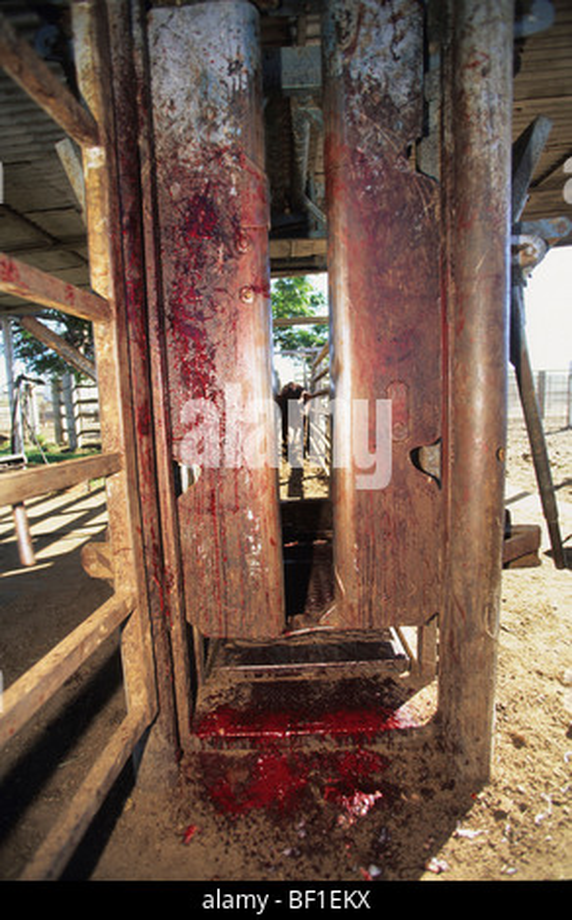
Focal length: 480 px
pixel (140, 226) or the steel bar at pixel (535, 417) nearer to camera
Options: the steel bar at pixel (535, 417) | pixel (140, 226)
pixel (140, 226)
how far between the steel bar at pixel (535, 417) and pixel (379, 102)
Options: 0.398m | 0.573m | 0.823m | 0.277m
0.823m
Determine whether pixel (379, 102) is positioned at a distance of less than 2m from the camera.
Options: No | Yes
Yes
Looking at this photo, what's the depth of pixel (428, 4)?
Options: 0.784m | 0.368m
0.784m
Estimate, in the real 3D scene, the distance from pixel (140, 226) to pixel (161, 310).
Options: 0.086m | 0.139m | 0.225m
0.139m
